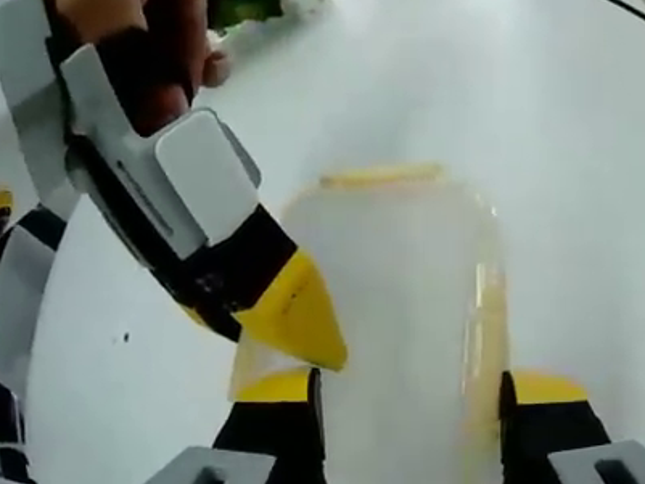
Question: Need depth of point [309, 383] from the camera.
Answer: 4.0in

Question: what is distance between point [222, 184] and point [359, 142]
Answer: 9.0in

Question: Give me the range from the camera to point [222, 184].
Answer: 3.3in

